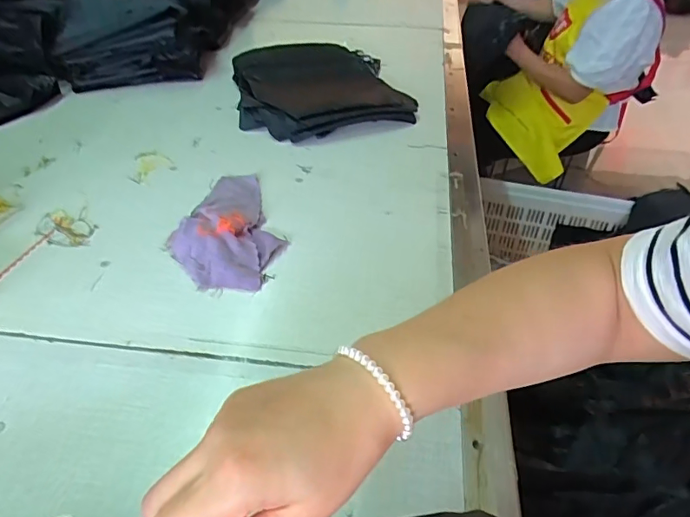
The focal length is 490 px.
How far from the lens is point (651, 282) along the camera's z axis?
27.7 cm

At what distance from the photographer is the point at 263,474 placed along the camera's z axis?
7.79 inches

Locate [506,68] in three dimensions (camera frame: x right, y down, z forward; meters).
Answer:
(0.536, -0.632, 1.620)

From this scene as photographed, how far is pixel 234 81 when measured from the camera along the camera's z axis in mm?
1021

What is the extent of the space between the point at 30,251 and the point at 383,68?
2.584 feet

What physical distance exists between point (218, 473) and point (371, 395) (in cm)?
7.4

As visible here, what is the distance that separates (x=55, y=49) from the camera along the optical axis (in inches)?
39.79

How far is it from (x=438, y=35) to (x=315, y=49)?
385 millimetres

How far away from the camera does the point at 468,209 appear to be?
75.7cm

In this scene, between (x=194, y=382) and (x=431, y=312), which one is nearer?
(x=431, y=312)

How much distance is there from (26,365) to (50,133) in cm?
53.8

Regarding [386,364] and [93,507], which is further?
[93,507]

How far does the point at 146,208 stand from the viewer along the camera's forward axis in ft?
2.446

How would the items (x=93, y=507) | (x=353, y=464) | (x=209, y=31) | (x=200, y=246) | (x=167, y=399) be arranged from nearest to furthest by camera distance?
(x=353, y=464), (x=93, y=507), (x=167, y=399), (x=200, y=246), (x=209, y=31)

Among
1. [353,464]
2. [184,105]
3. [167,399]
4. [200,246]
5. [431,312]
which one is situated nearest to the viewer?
[353,464]

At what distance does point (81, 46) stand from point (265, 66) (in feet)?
1.241

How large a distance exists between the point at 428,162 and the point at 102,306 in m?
0.545

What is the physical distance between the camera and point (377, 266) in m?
0.653

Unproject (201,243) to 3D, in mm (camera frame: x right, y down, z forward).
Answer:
(-188, -20, 643)

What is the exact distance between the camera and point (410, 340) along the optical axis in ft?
0.818

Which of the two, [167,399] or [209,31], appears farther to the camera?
[209,31]

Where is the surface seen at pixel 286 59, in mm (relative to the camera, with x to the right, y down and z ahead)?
(-137, -468, 1148)

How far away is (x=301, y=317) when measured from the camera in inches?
23.43
